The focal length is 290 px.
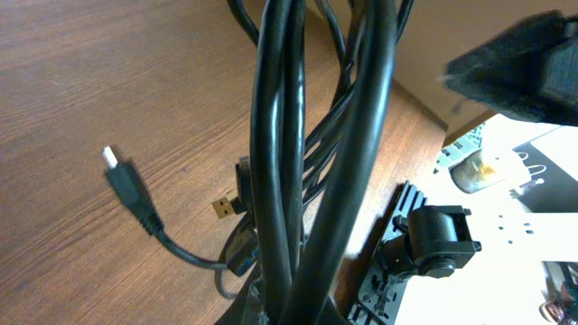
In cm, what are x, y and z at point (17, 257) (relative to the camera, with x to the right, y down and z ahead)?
(-29.3, 10.2, 31.3)

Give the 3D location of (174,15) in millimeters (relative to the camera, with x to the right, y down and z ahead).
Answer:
(-245, -315, 622)

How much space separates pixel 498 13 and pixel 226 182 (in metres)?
0.694

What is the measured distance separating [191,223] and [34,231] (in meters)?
0.173

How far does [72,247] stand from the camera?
33.8 cm

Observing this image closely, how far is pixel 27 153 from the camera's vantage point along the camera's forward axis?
1.212 ft

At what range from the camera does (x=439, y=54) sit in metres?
0.767

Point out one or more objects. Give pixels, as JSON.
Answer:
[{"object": "gold-tipped plug", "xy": [222, 208]}, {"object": "silver-tipped plug", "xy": [111, 158]}]

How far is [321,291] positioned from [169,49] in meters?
0.611

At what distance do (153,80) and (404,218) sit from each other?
20.04 inches

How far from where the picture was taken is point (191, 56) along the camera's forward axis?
1.901 feet

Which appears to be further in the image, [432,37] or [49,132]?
[432,37]

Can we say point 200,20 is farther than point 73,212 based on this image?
Yes

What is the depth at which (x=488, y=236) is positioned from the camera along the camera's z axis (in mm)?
365

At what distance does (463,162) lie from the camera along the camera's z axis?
2.206m

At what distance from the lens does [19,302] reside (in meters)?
0.296

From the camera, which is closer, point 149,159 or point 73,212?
point 73,212

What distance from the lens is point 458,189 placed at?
7.555ft
